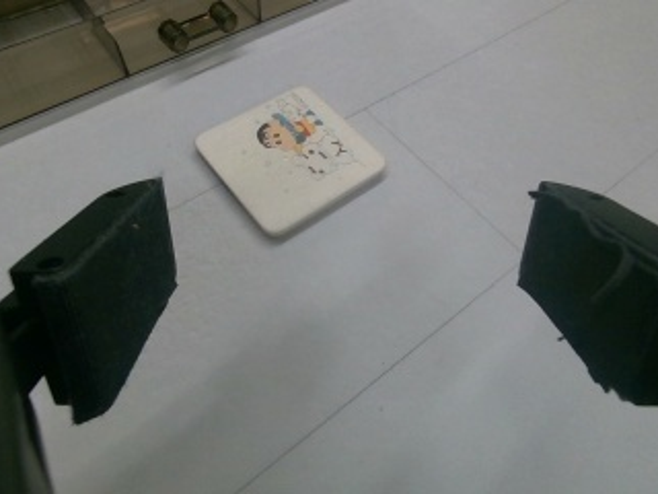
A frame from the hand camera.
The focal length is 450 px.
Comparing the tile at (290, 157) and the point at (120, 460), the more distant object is the tile at (290, 157).
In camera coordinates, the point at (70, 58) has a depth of 174 millimetres.
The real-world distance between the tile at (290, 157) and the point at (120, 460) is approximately 115 millimetres.
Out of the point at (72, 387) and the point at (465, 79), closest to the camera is the point at (72, 387).
